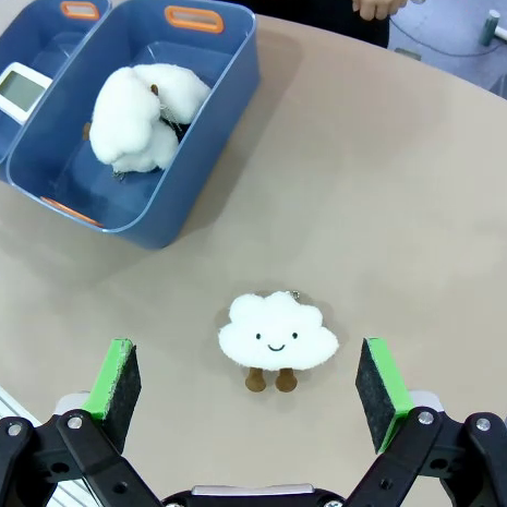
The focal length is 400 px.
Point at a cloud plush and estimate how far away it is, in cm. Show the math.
Location: (278, 333)
Endpoints: (237, 363), (317, 308)
Size in the image = √((317 − 237)² + (363 − 308)²) = 97 px
Real size ≈ 8.6 cm
Distance = focal length × real size / size in the image = 400 × 8.6 / 97 = 35.5 cm
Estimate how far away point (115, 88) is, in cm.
36.9
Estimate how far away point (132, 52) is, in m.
0.48
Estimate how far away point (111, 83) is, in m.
0.37
